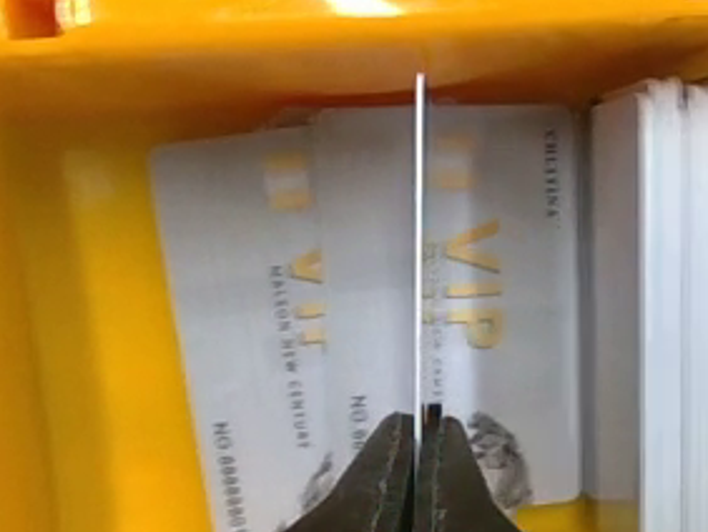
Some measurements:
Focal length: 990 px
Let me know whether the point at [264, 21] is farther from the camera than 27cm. no
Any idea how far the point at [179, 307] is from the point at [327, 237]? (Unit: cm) 3.3cm
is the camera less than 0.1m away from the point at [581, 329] no
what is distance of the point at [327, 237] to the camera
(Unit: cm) 20.1cm
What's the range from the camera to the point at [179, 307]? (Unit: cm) 20.5cm
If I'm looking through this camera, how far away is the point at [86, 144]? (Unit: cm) 20.6cm
